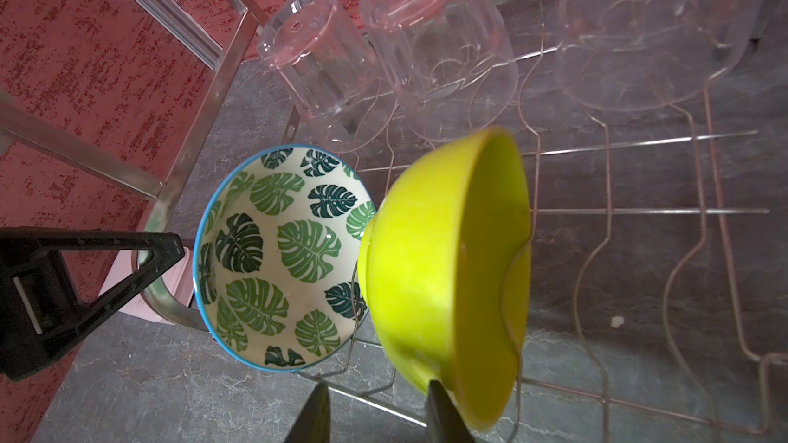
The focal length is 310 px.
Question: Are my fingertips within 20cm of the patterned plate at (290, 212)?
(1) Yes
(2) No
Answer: (1)

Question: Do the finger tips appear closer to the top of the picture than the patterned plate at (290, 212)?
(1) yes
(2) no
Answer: (2)

